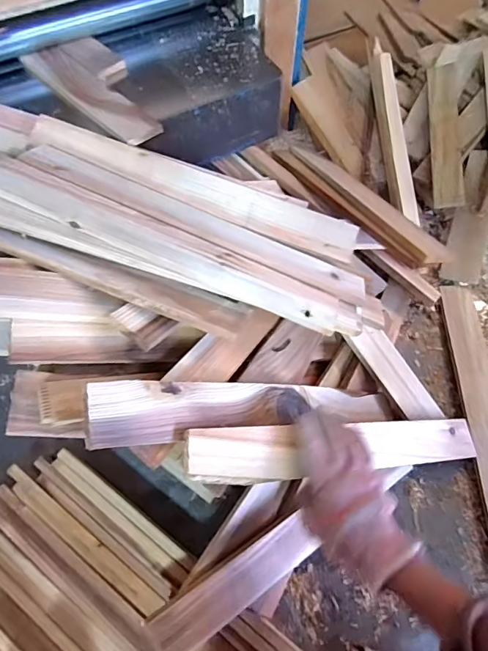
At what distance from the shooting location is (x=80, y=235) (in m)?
0.518

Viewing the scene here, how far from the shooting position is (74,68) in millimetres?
711

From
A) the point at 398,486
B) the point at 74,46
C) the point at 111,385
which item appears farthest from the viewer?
the point at 74,46

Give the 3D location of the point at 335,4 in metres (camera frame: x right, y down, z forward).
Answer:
(0.430, -1.502, 1.968)

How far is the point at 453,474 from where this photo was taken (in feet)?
2.202

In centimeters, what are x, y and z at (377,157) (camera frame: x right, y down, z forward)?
(27.9, -34.9, 87.8)

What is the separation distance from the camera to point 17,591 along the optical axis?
548mm

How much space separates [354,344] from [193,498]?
34.9cm

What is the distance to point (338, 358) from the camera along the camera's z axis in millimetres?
702

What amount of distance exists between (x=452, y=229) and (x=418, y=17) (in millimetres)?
1730

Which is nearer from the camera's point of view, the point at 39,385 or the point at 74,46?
the point at 39,385

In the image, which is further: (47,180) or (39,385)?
(47,180)

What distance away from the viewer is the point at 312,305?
0.538m

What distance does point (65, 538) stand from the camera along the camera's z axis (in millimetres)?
573

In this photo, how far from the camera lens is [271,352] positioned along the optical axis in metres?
0.596

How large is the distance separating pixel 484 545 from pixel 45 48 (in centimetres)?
107.7

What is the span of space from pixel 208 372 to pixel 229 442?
0.101 meters

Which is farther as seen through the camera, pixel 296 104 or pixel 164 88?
pixel 296 104

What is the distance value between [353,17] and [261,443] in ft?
7.290

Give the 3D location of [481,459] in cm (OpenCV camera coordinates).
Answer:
(37.2, 20.9, 65.9)

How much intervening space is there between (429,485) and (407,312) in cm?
30.9

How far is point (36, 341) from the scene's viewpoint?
0.482 meters

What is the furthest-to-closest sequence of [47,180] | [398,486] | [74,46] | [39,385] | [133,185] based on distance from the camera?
[74,46], [398,486], [133,185], [47,180], [39,385]
